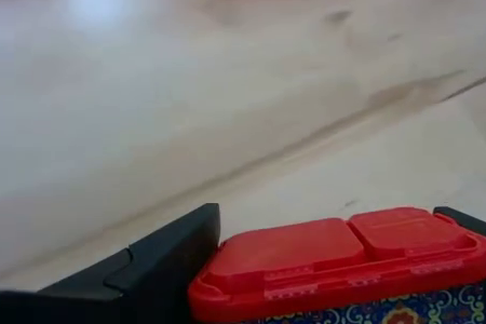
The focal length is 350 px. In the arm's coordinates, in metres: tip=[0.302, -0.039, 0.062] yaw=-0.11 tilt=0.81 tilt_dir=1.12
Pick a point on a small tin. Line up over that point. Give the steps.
Small tin: pixel (346, 274)
Going straight down, the gripper lands at: (328, 219)
Offset right in the image ≈ -0.012 m, ignoring height (the point only appears right of the landing spot because of the viewpoint)
Offset up in the image ≈ -0.019 m
Image right, in the arm's axes = (cos(yaw), sin(yaw)) = (cos(-0.11), sin(-0.11)) = (0.994, -0.110)
Image up, in the arm's axes = (-sin(yaw), cos(yaw)) = (0.110, 0.994)
Move = offset right × image right + offset up × image up = -0.012 × (0.994, -0.110) + (-0.019) × (0.110, 0.994) = (-0.014, -0.018) m
Target = tip + move = (0.302, -0.039) + (-0.014, -0.018) = (0.288, -0.057) m
Length of the move = √((-0.014)² + (-0.018)²) = 0.023 m
Already lined up (within 0.02 m)? 0.023 ≥ 0.02, so no
